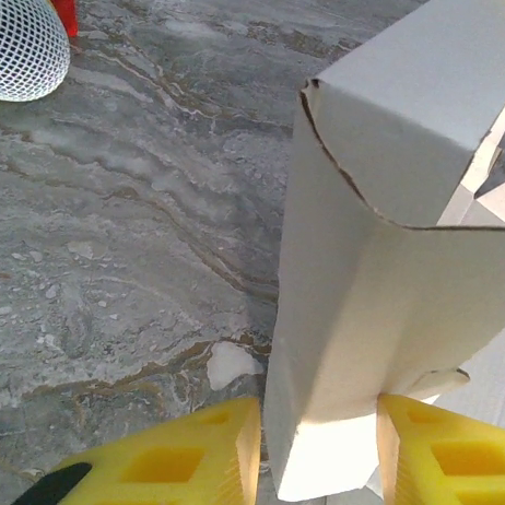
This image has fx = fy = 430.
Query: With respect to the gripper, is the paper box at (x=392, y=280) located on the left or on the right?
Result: That's right.
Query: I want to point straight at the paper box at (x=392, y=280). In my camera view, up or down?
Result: Direction: up.
